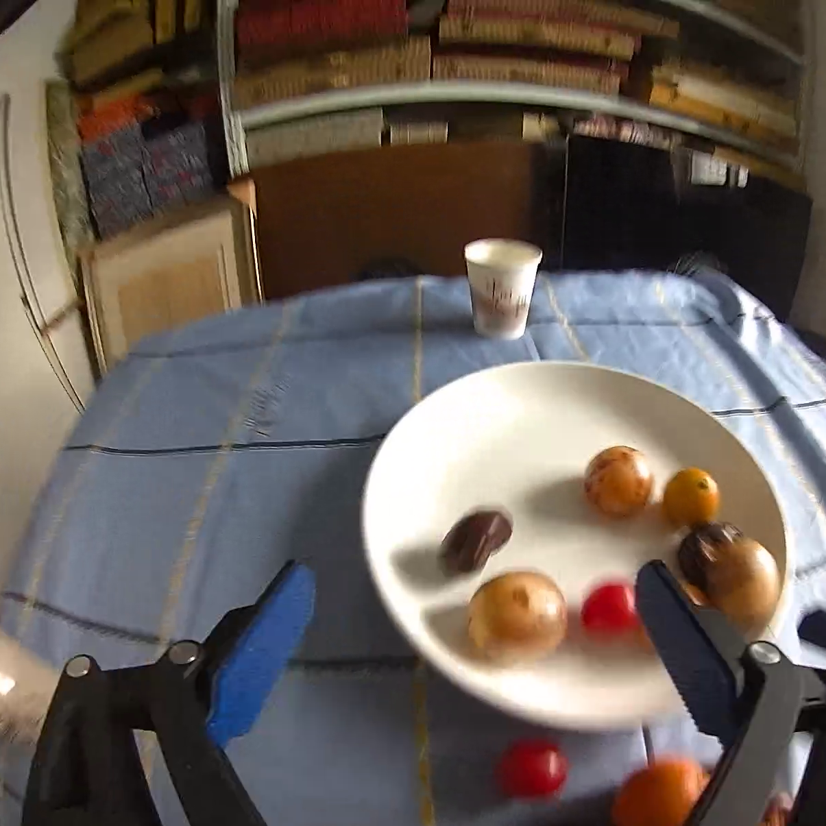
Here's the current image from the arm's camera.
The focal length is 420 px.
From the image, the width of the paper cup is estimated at 0.060 meters.
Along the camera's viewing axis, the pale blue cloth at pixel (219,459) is 0.289 meters out.
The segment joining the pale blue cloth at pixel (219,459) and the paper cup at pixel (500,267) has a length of 0.290 meters.
